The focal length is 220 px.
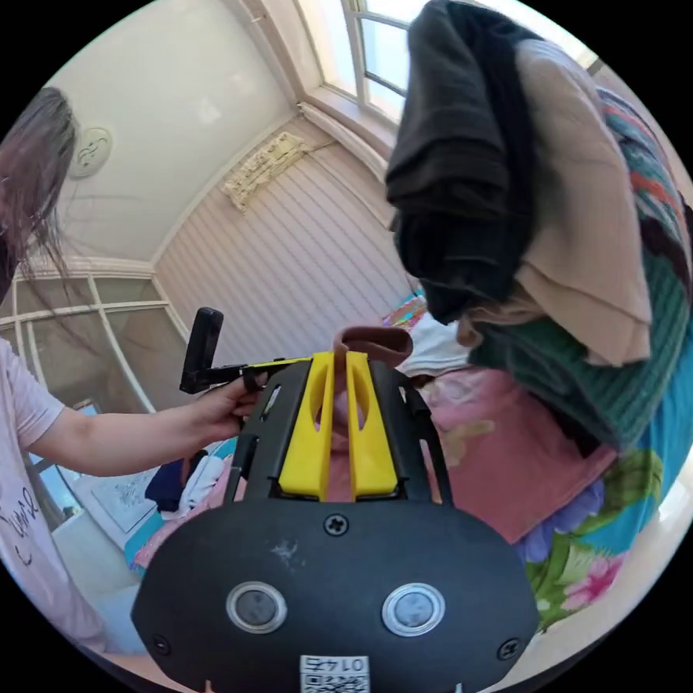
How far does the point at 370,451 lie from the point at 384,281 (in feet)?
6.50

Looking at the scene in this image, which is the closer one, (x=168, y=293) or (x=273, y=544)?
(x=273, y=544)

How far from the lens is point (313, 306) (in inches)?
80.12

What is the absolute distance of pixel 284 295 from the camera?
2.03 metres

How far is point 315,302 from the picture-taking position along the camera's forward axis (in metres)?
2.02

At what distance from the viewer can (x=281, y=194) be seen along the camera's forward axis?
1.76 meters

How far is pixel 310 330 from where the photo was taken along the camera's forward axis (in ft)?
6.86

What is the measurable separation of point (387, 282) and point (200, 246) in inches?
78.59

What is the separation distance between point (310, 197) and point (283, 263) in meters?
0.67

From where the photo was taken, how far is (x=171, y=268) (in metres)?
2.00

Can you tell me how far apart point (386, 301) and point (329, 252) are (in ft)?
2.22

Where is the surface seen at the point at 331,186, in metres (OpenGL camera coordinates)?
(-0.127, 1.466, -1.714)

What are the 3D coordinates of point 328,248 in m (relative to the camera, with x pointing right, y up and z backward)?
(-0.155, 0.888, -1.877)

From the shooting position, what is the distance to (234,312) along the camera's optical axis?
211.0 centimetres

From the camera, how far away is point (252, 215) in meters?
1.82

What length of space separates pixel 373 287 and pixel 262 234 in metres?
1.18

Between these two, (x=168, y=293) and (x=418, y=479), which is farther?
(x=168, y=293)

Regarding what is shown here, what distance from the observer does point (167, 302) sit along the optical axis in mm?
2051

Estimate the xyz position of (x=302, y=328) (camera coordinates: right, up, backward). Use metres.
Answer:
(-0.420, 0.179, -2.091)

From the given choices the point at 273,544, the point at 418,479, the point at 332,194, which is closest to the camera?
the point at 273,544

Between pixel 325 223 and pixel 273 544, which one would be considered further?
pixel 325 223

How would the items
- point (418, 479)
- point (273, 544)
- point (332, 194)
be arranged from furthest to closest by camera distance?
point (332, 194) → point (418, 479) → point (273, 544)

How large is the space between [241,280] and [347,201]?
4.156ft
